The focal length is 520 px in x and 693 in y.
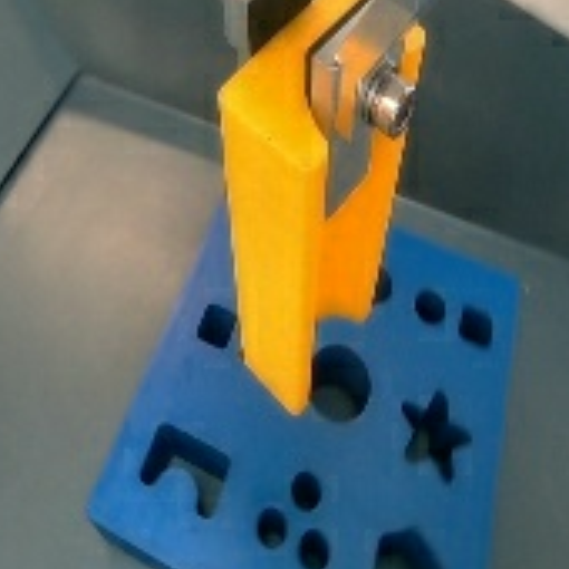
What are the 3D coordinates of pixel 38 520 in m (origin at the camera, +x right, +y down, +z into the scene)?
(-0.168, 0.121, 0.355)

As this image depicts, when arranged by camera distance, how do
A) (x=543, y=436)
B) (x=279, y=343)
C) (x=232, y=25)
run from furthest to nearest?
(x=543, y=436) > (x=279, y=343) > (x=232, y=25)

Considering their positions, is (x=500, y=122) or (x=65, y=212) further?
(x=65, y=212)

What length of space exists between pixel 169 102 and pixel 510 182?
12.73 inches

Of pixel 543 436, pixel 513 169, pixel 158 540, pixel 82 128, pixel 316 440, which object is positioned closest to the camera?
pixel 158 540

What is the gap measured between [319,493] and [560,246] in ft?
0.91

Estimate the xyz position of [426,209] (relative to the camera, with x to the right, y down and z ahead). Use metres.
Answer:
(0.130, -0.052, 0.477)

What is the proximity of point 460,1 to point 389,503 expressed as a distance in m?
0.27

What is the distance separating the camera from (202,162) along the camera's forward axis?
0.49 metres

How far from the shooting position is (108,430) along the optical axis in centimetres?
38.2

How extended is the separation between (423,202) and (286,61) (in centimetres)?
37.4

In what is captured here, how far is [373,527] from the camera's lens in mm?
313

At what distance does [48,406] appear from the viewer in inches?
15.28

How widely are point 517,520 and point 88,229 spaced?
1.247 ft

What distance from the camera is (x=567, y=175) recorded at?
0.41 metres

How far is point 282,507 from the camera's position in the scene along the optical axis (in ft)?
1.04

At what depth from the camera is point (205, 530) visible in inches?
12.16

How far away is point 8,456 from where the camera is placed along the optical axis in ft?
1.22

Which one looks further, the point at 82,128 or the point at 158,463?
the point at 82,128

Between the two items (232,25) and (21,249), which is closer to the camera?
(232,25)

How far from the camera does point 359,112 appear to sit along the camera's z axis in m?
0.11

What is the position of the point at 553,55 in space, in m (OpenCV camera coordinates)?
(0.192, -0.123, 0.370)

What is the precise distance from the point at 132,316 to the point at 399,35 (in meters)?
0.35
